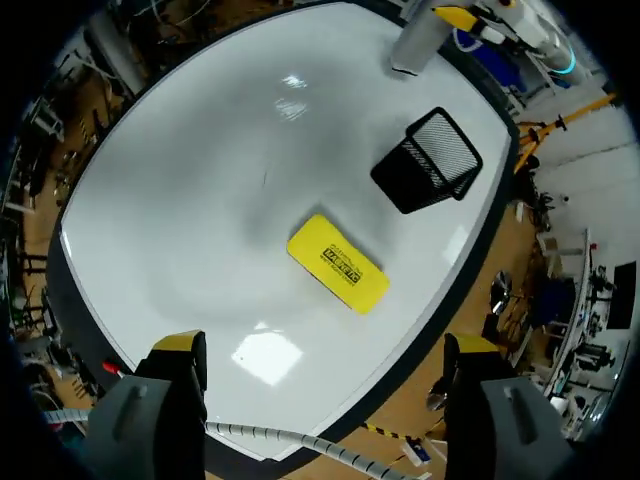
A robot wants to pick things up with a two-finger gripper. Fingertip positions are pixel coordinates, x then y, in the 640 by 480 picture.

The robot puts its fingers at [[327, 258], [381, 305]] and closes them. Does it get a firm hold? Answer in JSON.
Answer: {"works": false, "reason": "finger_hits_object"}

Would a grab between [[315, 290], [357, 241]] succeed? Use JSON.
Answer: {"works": true}

